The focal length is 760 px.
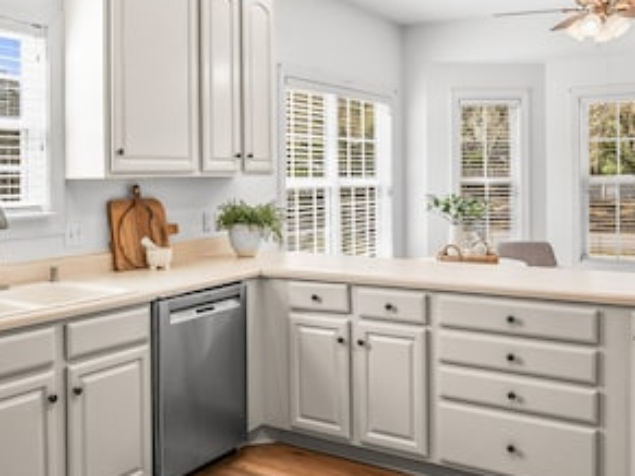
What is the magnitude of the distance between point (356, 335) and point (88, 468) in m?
1.29

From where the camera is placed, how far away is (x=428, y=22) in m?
6.71

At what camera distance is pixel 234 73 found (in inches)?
155

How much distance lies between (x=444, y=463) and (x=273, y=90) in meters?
2.37

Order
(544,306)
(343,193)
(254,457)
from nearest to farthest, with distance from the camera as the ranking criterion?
(544,306)
(254,457)
(343,193)

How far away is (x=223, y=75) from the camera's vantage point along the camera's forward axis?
385cm

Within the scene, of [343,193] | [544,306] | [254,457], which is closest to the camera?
[544,306]

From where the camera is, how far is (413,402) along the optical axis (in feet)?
10.9

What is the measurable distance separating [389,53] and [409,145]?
2.79ft

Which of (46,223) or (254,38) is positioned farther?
(254,38)

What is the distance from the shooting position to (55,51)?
3.31m

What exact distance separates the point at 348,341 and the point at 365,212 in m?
2.99

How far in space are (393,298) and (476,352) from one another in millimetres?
417

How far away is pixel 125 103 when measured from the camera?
3304mm

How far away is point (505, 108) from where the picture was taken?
22.3 ft

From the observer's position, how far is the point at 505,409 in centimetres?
312

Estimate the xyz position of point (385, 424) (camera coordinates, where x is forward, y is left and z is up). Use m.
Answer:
(3.41, -0.29, -0.82)

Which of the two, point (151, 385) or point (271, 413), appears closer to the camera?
point (151, 385)

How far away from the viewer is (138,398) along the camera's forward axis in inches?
117

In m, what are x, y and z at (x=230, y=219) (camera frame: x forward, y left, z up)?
(4.10, 0.48, 0.10)

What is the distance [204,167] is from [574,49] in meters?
3.98

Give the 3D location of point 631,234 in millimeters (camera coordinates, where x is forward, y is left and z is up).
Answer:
(6516, -2626, 36)

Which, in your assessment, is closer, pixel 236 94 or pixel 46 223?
pixel 46 223
